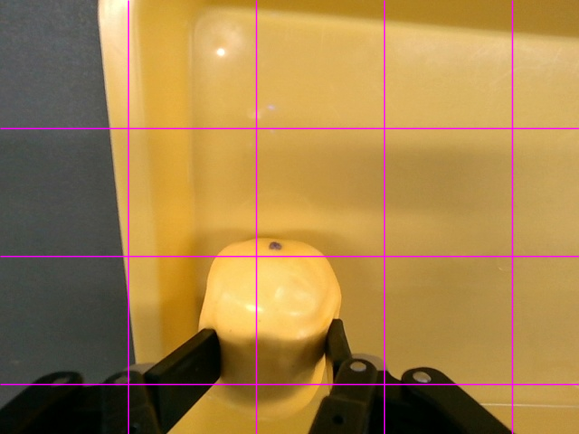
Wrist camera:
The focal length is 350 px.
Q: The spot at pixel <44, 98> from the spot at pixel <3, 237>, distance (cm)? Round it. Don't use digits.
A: eight centimetres
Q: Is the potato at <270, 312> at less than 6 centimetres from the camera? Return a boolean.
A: false
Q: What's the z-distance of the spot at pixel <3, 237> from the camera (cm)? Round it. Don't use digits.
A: eighteen centimetres
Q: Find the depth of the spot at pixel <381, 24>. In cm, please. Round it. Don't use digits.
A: fifteen centimetres
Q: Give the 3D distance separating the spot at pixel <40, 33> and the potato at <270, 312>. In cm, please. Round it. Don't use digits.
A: fifteen centimetres
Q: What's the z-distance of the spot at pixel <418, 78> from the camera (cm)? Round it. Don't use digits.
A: sixteen centimetres
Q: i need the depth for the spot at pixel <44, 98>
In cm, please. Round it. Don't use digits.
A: sixteen centimetres
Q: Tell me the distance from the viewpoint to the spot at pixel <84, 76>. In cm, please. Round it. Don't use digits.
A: fifteen centimetres
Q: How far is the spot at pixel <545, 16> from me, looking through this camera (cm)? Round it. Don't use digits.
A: fifteen centimetres
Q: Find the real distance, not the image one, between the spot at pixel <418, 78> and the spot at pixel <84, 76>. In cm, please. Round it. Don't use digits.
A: fifteen centimetres
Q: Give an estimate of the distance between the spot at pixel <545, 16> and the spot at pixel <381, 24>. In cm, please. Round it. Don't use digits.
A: seven centimetres
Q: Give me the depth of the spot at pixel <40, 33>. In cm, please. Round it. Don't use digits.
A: fifteen centimetres
